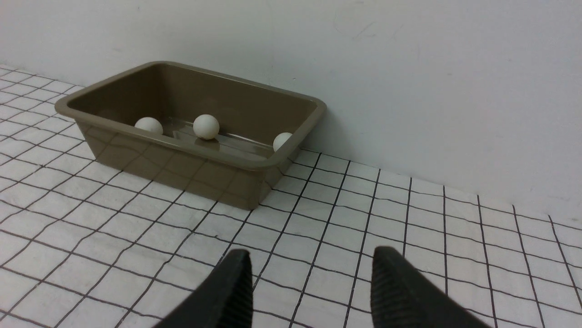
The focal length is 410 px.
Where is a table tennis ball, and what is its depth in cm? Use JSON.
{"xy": [205, 125], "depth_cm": 64.3}
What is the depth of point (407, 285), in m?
0.092
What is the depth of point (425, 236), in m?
0.520
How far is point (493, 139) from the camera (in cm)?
56.8
